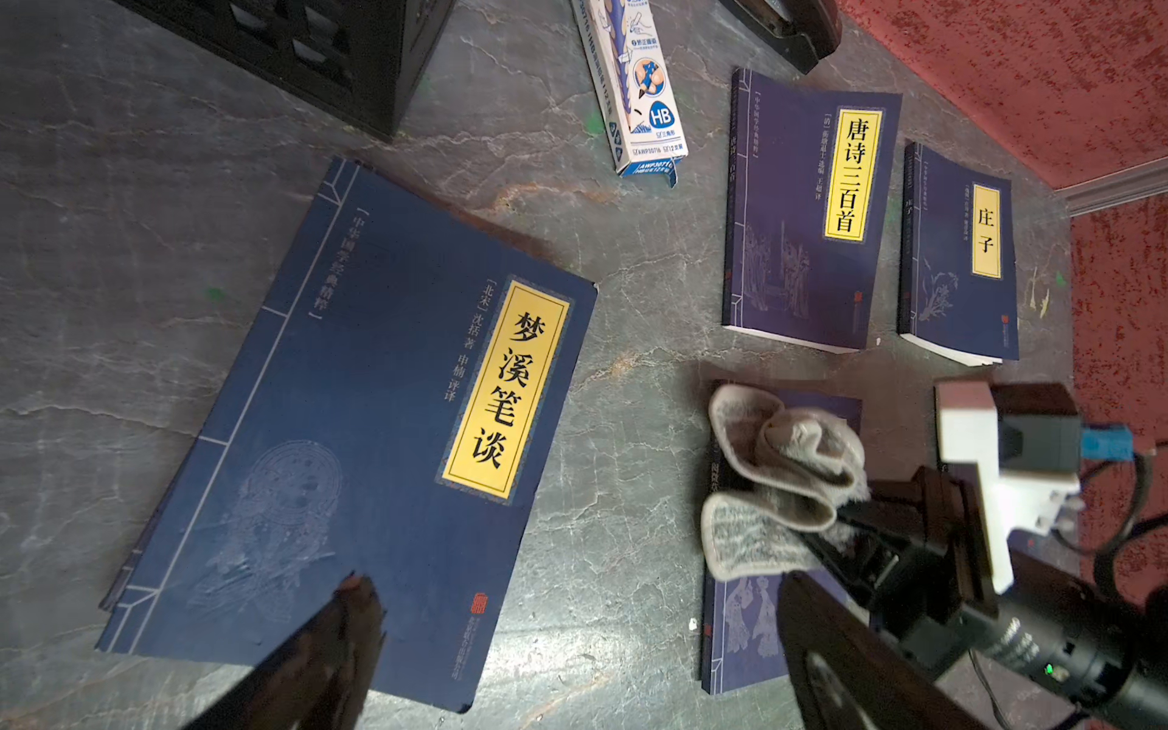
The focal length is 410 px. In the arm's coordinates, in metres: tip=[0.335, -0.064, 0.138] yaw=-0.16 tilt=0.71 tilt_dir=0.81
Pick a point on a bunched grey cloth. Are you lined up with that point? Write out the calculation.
Bunched grey cloth: pixel (771, 467)
Spot straight below the gripper: (484, 506)
Error right in the image ≈ 0.170 m
Error up in the image ≈ 0.005 m
Image right, in the arm's axes = (cos(yaw), sin(yaw)) = (cos(-0.16), sin(-0.16)) = (0.987, -0.159)
Image up, in the arm's axes = (-sin(yaw), cos(yaw)) = (0.159, 0.987)
Move = error right * image right + error up * image up = 0.170 * (0.987, -0.159) + 0.005 * (0.159, 0.987) = (0.169, -0.022) m
Target = tip + move = (0.335, -0.064) + (0.169, -0.022) = (0.504, -0.086) m
Length of the move = sqrt(0.169^2 + (-0.022)^2) = 0.170 m
Lined up (within 0.02 m)? 0.170 >= 0.02, so no
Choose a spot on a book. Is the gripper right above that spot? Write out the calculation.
Book: pixel (752, 631)
Spot straight below the gripper: (484, 506)
Error right in the image ≈ 0.185 m
Error up in the image ≈ -0.100 m
Image right, in the arm's axes = (cos(yaw), sin(yaw)) = (cos(-0.16), sin(-0.16)) = (0.987, -0.159)
Image up, in the arm's axes = (-sin(yaw), cos(yaw)) = (0.159, 0.987)
Move = error right * image right + error up * image up = 0.185 * (0.987, -0.159) + (-0.100) * (0.159, 0.987) = (0.167, -0.128) m
Target = tip + move = (0.335, -0.064) + (0.167, -0.128) = (0.502, -0.192) m
Length of the move = sqrt(0.167^2 + (-0.128)^2) = 0.210 m
Lined up (within 0.02 m)? 0.210 >= 0.02, so no
